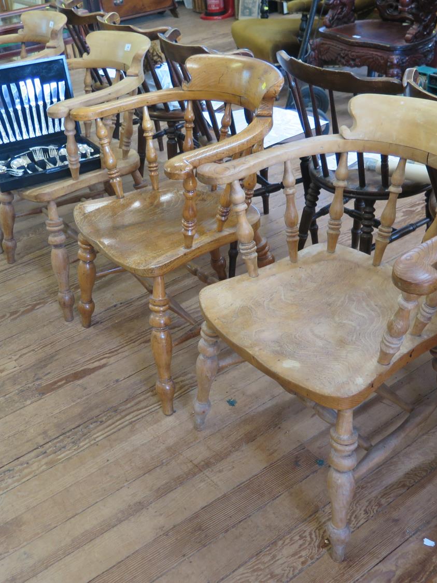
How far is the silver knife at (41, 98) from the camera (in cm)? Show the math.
Edge pixels: (39, 78), (41, 135)
Actual size parallel to the image plane ~ 21.4 cm
Apparent size = sqrt((41 - 39)**2 + (135 - 78)**2) = 57 px
Focal length ~ 630 px
Distance from the camera = focal length * actual size / apparent size = 630 * 21.4 / 57 = 236.5 cm
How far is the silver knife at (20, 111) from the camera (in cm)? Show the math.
Edge pixels: (20, 81), (26, 138)
Actual size parallel to the image plane ~ 20.9 cm
Apparent size = sqrt((26 - 20)**2 + (138 - 81)**2) = 57 px
Distance from the camera = focal length * actual size / apparent size = 630 * 20.9 / 57 = 231.0 cm
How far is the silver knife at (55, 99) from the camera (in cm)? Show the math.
Edge pixels: (50, 82), (55, 131)
Actual size parallel to the image plane ~ 18.2 cm
Apparent size = sqrt((55 - 50)**2 + (131 - 82)**2) = 49 px
Distance from the camera = focal length * actual size / apparent size = 630 * 18.2 / 49 = 234.0 cm
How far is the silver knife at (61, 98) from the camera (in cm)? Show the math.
Edge pixels: (63, 80), (61, 128)
Actual size parallel to the image plane ~ 18.1 cm
Apparent size = sqrt((63 - 61)**2 + (128 - 80)**2) = 48 px
Distance from the camera = focal length * actual size / apparent size = 630 * 18.1 / 48 = 237.6 cm
